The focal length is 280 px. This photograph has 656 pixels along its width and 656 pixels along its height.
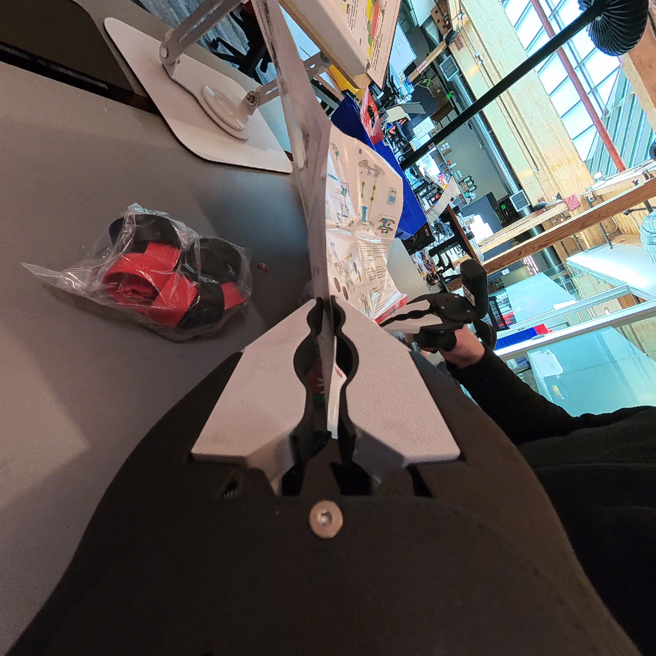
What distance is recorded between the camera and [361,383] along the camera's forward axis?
0.082 metres

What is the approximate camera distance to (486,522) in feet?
0.171

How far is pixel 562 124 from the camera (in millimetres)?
4992

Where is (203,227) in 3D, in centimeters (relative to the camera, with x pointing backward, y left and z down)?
(-27.5, 12.5, -10.1)

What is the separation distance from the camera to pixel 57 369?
153 millimetres

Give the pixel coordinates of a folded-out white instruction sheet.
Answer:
(366, 226)

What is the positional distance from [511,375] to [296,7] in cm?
60.4

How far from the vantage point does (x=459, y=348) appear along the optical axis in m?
0.501

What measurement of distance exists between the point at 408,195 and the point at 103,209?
0.724 m

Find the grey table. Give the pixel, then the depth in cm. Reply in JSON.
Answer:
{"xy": [70, 355], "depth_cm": 16.0}

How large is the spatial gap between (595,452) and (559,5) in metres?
7.264

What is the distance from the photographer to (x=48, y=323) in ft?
0.518

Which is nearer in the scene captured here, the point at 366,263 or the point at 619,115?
the point at 366,263

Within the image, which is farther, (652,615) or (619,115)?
(619,115)

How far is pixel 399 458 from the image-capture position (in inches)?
2.48

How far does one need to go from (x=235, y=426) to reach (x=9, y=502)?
0.142m

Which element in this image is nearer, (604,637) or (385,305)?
(604,637)

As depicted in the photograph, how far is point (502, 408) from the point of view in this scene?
51.4cm

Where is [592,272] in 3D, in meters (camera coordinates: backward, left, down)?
(-4.967, -4.782, -0.996)
